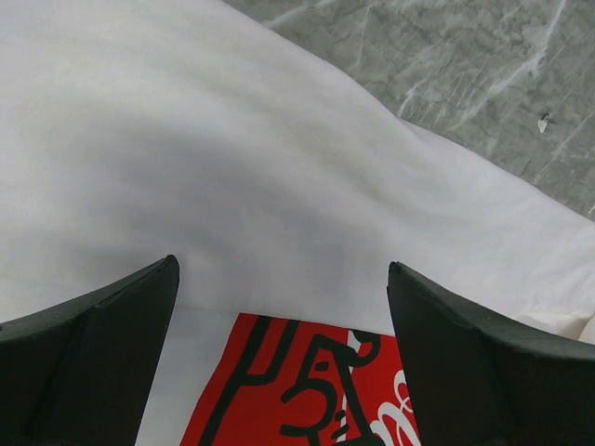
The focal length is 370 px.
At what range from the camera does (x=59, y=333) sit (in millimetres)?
76

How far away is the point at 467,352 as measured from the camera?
0.08 meters

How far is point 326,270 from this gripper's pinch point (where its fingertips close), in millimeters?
55

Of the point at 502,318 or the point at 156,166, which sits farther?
the point at 156,166

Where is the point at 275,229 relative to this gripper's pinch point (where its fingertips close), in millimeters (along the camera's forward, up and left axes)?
(33, 16, 4)

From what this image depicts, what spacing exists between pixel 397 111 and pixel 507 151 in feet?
0.30

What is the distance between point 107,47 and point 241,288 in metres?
0.12

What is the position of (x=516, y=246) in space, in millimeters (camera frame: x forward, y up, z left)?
(249, -15, -152)

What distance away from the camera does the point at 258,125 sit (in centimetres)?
16.7

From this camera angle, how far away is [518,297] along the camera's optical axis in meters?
0.26

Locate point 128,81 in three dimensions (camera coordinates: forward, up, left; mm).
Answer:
(144, 57, 67)

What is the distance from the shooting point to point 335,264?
200mm

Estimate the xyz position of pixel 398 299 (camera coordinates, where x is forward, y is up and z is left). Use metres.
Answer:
(0.134, -0.027, -0.038)

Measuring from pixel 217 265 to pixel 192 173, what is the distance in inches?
1.78

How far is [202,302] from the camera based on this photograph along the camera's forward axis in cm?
17.6

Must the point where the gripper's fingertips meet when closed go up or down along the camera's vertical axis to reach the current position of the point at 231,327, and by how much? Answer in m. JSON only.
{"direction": "down", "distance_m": 0.035}

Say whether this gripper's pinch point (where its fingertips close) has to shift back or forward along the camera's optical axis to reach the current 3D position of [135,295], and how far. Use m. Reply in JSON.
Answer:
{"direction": "back", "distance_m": 0.039}

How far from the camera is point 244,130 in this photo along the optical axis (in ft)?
0.54

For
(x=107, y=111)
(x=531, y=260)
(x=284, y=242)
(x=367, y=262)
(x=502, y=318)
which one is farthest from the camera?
(x=531, y=260)

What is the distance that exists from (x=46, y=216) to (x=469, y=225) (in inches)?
8.87

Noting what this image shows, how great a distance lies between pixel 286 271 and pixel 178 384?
0.08 meters

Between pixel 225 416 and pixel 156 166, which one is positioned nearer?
pixel 156 166

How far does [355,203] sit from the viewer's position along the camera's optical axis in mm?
196

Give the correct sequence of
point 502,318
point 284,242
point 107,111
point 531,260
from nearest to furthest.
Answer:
point 502,318 → point 107,111 → point 284,242 → point 531,260

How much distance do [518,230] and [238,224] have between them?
0.20 metres

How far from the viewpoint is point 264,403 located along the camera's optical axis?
203mm

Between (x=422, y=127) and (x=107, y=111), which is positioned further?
(x=422, y=127)
